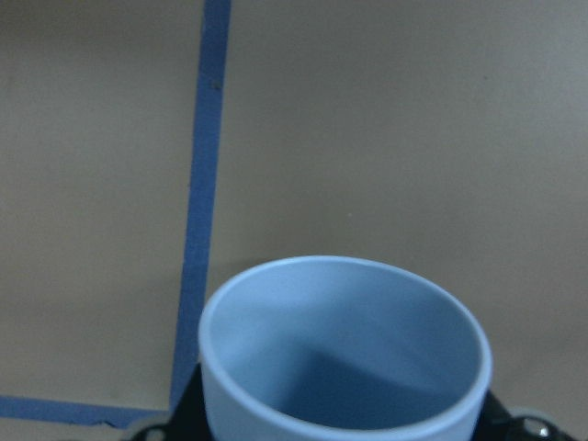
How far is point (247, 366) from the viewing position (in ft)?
0.490

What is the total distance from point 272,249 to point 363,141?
5.8cm

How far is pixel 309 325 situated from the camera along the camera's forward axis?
0.517 ft

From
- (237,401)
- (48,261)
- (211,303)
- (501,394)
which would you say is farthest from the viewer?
(501,394)

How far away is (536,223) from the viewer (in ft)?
0.604

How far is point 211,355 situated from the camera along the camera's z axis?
4.99 inches

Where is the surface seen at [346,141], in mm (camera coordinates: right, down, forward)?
(21, -33, 174)

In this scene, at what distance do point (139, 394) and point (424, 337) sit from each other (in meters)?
0.122

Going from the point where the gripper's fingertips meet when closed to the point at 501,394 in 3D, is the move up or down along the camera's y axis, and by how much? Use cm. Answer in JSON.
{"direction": "down", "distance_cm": 2.1}

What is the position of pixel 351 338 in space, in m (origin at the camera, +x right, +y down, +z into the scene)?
(0.021, 0.043, 0.157)

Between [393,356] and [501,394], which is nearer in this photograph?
[393,356]

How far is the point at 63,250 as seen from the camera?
0.567 ft

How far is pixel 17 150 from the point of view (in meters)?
0.166

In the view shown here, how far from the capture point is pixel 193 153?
171mm

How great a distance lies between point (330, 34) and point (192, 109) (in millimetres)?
62

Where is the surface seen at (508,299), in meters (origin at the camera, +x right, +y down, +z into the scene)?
(0.094, 0.034, 0.188)

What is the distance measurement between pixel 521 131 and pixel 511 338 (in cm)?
9.1

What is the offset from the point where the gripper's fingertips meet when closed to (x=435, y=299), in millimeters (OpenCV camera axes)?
(41, -29, 1)

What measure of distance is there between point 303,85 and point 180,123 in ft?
0.167

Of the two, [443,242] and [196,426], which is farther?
[443,242]

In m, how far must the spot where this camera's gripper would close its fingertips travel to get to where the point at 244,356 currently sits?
0.034

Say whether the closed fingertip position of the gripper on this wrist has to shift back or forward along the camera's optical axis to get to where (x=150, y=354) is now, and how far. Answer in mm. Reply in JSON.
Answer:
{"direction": "forward", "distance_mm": 21}

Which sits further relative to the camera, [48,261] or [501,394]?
[501,394]

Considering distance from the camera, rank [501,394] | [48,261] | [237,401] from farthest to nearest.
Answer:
[501,394], [48,261], [237,401]

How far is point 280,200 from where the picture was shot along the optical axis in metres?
0.176

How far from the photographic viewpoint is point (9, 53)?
161 mm

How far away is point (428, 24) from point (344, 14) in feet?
0.111
